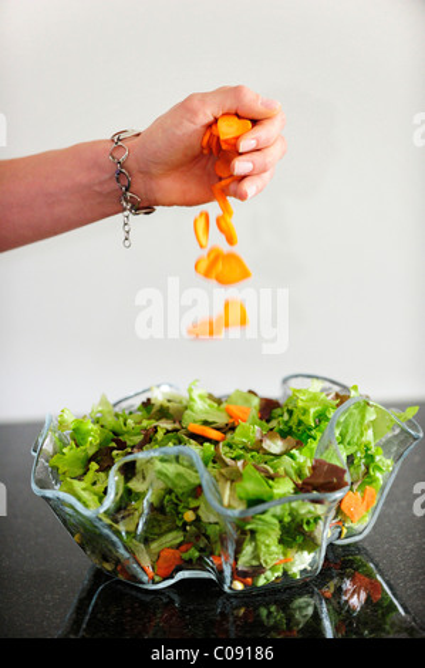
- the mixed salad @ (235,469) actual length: 235 millimeters
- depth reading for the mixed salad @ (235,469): 775 millimeters
